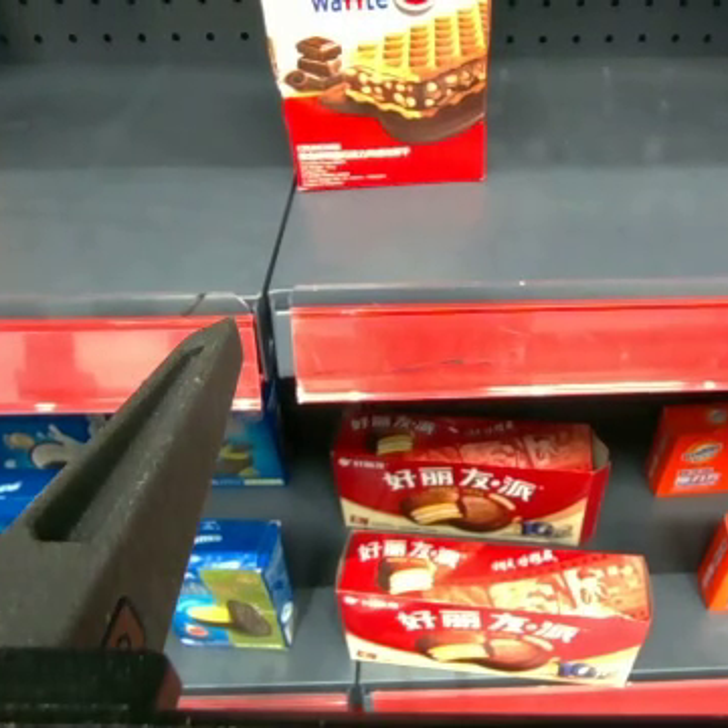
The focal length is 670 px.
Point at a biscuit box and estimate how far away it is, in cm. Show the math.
Pixel: (510, 609)
Endpoints: (338, 592), (650, 624)
Span in pixels = sqrt((650 - 338)**2 + (624 - 592)**2) = 314 px
True span ~ 22.0 cm
Distance from the camera = focal length * true span / span in pixels = 670 * 22.0 / 314 = 46.9 cm
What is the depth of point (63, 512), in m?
0.080
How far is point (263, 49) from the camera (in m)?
0.446
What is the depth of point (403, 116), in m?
0.301
